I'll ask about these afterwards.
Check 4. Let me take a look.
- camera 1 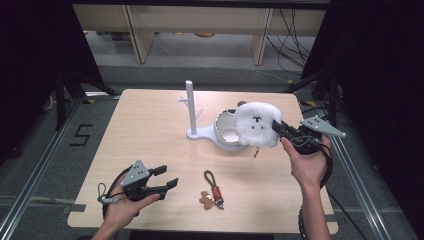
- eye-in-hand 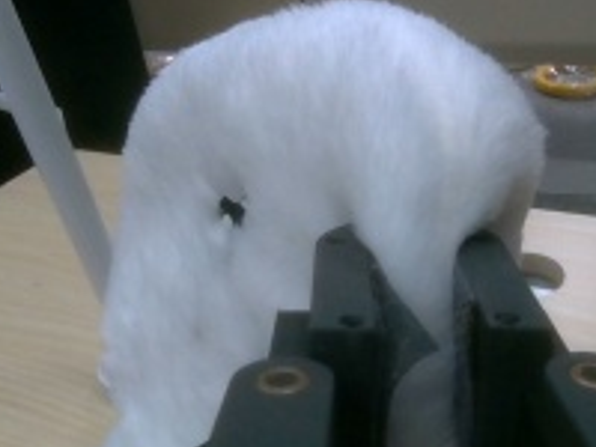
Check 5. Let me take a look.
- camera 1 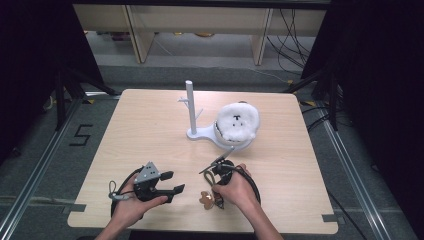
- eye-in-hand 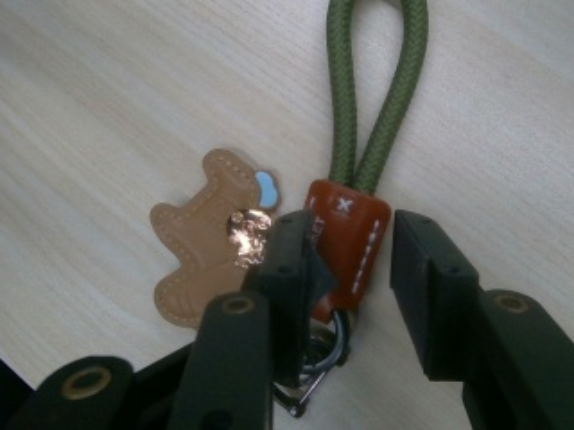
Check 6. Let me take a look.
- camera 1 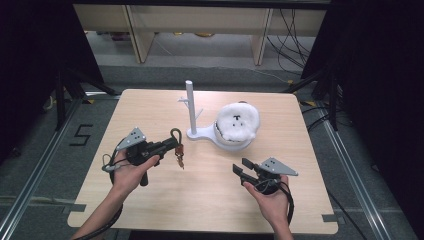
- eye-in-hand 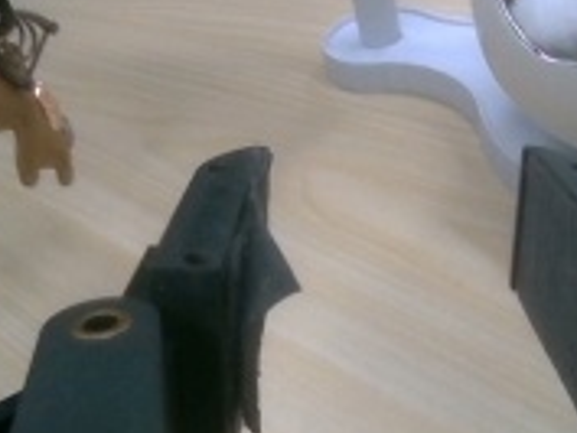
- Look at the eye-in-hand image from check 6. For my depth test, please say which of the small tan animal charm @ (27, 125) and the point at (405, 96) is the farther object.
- the point at (405, 96)
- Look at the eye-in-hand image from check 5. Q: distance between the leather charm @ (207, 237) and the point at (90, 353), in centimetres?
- 6.3 centimeters
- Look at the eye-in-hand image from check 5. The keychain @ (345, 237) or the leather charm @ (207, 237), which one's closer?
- the keychain
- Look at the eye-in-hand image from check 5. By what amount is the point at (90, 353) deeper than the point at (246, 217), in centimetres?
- 2.0 centimeters
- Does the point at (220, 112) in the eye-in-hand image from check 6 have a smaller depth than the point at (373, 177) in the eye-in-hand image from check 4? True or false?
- false
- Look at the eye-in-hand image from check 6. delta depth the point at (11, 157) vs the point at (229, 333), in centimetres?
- 27.6 centimeters
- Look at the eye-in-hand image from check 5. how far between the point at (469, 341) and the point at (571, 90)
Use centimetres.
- 8.1 centimeters
